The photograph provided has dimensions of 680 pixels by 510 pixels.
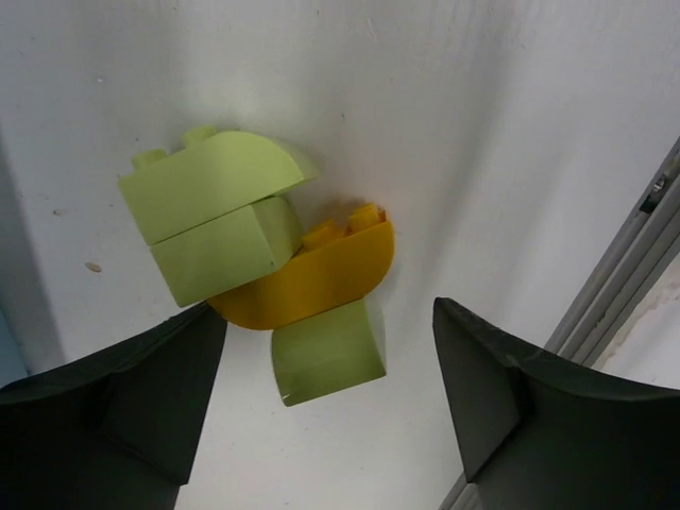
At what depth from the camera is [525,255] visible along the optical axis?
174 millimetres

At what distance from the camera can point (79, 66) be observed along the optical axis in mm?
117

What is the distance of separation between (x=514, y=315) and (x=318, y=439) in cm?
13.3

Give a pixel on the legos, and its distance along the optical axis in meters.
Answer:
(308,276), 0.127 meters

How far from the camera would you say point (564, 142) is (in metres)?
0.144

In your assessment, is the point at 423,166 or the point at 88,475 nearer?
the point at 88,475

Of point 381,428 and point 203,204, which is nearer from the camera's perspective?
point 203,204

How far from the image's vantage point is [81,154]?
0.433ft

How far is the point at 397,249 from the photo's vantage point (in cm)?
16.6

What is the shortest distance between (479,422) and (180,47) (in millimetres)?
127

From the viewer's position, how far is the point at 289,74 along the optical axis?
123 mm

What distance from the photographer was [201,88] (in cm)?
12.3

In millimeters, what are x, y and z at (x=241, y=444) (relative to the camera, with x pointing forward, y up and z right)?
(240, -107, -59)

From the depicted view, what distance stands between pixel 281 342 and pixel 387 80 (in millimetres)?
87

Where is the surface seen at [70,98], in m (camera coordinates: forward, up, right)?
(0.122, 0.048, -0.081)

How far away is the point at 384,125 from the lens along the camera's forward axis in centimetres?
13.5

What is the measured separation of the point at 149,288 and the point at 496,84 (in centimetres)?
14.8

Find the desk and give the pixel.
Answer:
(478, 105)

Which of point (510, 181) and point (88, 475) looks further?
point (510, 181)
